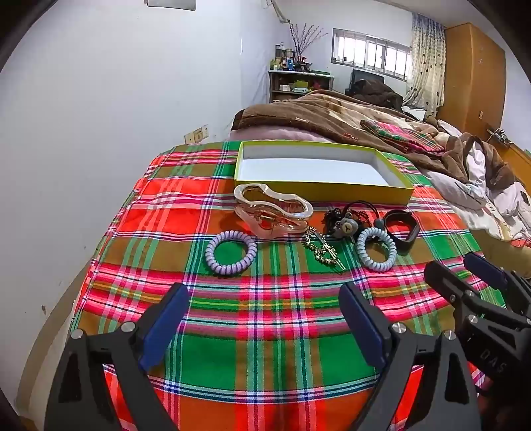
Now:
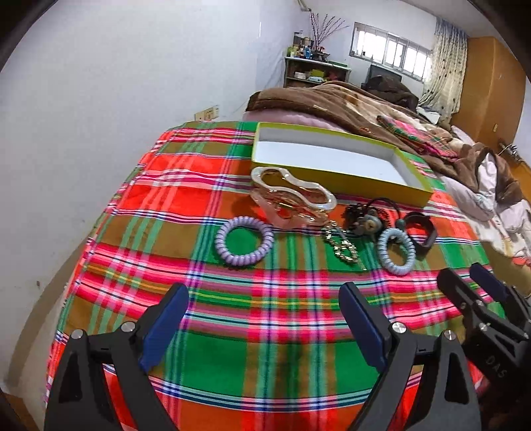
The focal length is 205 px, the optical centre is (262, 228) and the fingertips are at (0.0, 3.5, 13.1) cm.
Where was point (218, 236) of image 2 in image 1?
[208, 250]
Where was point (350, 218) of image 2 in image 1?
[329, 223]
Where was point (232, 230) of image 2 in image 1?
[219, 243]
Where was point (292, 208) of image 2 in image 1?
[272, 219]
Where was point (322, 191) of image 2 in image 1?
[299, 201]
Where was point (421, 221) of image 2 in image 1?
[403, 218]
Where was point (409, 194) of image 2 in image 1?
[389, 194]
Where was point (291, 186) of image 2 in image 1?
[270, 200]
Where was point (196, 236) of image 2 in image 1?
[189, 251]
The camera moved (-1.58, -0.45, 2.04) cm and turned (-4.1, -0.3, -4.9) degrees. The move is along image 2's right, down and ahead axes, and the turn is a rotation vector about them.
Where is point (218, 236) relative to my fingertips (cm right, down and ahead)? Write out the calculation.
In image 1: (208, 250)
Lens distortion: too large to triangulate
Estimated depth ≈ 18.5 cm
Right of the camera = (x - centre x) · depth / focal length = (218 - 262) · 18.5 / 205 = -4.0 cm
Down from the camera = (y - centre y) · depth / focal length = (236 - 228) · 18.5 / 205 = 0.7 cm
From the fingertips = (right, down, depth) - fingertips = (-4.0, 0.7, 18.5) - (0.0, 3.5, 13.1) = (-4.0, -2.8, 5.4) cm
Would closing now pinch that exact spot? no
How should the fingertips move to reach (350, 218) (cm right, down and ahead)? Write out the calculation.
In image 1: (329, 223)
Lens distortion: too large to triangulate
Estimated depth ≈ 21.0 cm
Right of the camera ≈ 9.7 cm
Down from the camera ≈ -1.0 cm
From the fingertips = (right, down, depth) - fingertips = (9.7, -1.0, 21.0) - (0.0, 3.5, 13.1) = (9.7, -4.5, 7.9) cm
Would closing now pinch that exact spot? no
